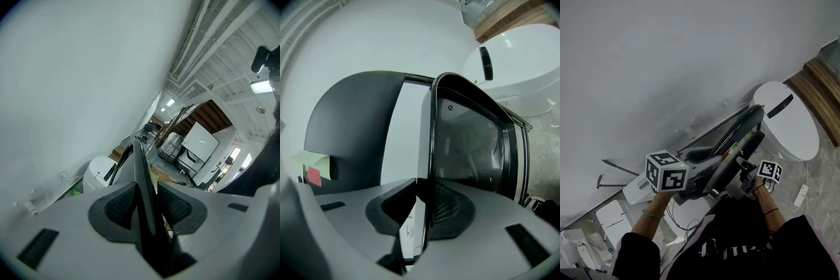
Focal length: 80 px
[request] Is point [159, 75] nearer than 36 inches to the camera or not? (Y/N)
[reply] N
[request] Which is the more distant of point [87, 164] and point [203, 183]?
[reply] point [203, 183]
[request] Along the camera's optical axis, how much farther is point [174, 76] than point [132, 81] (inches)? Digits only.
[reply] 45
[request] Point [115, 112] — depth (inches)? Digits only.
[reply] 37
[request] What's the spatial distance between point [87, 164] and point [132, 81] (inches)? Digits only.
[reply] 46
